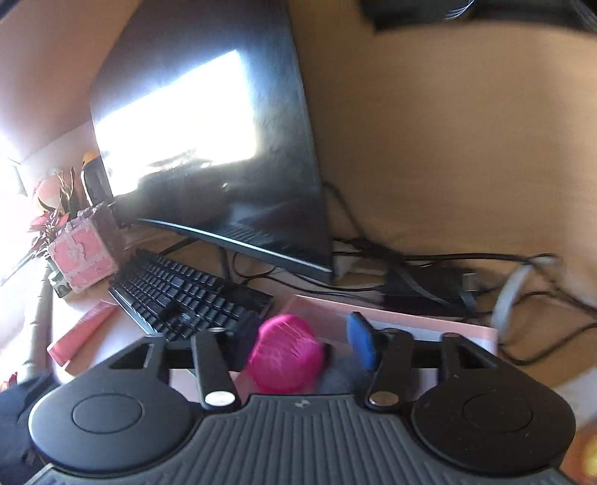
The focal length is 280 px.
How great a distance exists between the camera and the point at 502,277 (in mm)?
259

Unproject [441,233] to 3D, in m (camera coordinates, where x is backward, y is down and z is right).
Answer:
(-0.298, -0.023, 0.162)

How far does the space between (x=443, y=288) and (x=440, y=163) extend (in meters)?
0.14

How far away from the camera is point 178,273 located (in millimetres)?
426

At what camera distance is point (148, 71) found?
28.2 centimetres

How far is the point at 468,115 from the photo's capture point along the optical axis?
0.674 ft

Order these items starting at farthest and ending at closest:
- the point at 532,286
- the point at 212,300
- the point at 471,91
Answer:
the point at 212,300 > the point at 532,286 > the point at 471,91

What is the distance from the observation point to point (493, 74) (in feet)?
0.54

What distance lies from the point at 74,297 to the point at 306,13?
0.82 m

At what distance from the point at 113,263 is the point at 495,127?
78.0 centimetres

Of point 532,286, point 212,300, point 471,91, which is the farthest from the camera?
point 212,300

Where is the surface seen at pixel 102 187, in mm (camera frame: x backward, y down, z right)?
(-693, -207, -633)

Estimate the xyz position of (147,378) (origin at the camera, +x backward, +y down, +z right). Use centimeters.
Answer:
(-5.5, 3.1, -3.8)

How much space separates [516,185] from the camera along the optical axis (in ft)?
0.68

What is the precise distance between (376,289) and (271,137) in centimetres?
21.7

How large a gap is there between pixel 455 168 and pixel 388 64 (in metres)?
0.13

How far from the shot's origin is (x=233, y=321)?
12.33 inches

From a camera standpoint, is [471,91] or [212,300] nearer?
[471,91]

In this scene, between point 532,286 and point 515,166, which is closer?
point 515,166

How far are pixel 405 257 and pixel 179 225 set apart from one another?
1.188 ft

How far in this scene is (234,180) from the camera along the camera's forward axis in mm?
278

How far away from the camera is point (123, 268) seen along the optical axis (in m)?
0.52

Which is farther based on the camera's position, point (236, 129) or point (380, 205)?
point (380, 205)
